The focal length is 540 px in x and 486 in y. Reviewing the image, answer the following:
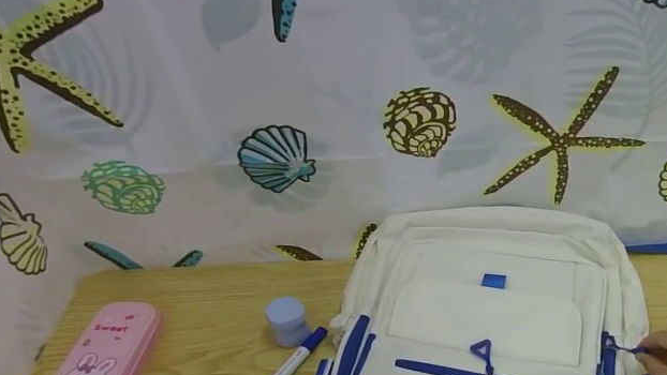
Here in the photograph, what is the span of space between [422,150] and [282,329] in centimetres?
28.1

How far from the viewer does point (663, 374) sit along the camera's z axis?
1.354 ft

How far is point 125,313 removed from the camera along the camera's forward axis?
0.664 m

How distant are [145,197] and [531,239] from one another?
46.8cm

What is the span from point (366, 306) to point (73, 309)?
38.3 centimetres

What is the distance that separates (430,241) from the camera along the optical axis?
661 millimetres

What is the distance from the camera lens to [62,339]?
0.694 meters

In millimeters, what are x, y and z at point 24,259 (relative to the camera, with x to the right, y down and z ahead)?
(-332, 92, 662)

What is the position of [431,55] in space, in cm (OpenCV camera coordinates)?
(10.1, -14.7, 56.0)

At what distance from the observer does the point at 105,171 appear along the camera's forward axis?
2.160 feet

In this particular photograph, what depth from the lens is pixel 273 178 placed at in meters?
0.680

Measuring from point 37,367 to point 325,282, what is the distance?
33.8cm

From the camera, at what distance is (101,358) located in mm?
614

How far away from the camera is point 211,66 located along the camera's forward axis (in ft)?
1.924

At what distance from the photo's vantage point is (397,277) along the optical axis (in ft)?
2.055

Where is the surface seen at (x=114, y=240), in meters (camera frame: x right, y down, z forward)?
(-0.271, 0.078, 0.746)
